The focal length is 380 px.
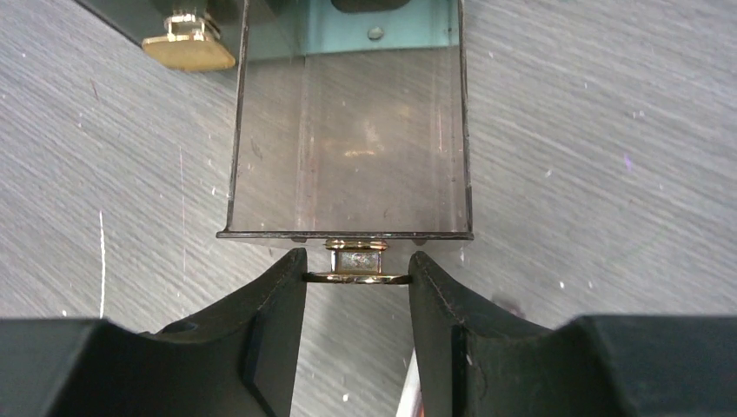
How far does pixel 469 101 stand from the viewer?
18.6cm

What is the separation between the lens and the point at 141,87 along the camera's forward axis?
0.225 metres

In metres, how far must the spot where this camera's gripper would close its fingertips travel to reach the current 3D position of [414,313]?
0.032

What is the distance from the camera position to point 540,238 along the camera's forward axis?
0.561 feet

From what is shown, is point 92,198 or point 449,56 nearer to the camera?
point 449,56

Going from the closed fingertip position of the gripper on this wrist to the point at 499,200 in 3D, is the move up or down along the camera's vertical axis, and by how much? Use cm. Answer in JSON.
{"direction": "up", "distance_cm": 2.4}

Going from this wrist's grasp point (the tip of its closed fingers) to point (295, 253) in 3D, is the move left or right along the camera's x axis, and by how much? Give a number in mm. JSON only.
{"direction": "left", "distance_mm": 22}

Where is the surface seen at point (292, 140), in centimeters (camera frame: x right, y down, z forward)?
(-3.7, -3.8, 19.6)

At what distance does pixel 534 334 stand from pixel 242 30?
17.0 centimetres

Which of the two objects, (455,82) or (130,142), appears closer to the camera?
(455,82)

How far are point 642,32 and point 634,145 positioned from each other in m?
0.055

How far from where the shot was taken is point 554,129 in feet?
0.579

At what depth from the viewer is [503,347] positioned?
5.0cm

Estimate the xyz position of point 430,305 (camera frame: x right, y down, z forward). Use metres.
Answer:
(0.018, 0.025, 0.101)

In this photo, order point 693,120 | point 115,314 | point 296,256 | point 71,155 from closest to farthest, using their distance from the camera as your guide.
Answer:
point 296,256, point 693,120, point 115,314, point 71,155

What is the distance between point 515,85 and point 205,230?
177mm

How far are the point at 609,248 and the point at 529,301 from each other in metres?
0.042

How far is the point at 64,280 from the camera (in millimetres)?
217

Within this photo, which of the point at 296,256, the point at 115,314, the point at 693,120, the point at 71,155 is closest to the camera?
the point at 296,256

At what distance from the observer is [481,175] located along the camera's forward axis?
0.180 m

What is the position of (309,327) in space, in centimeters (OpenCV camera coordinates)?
(-2.7, 5.6, 18.6)

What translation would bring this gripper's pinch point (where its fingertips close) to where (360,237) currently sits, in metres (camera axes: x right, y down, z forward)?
(0.002, -0.009, -0.016)

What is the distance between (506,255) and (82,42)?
28.6 centimetres

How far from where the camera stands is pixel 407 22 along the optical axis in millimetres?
196

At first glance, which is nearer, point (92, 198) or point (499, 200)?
point (499, 200)

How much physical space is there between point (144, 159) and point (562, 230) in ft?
0.744

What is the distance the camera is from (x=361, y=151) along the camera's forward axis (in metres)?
0.193
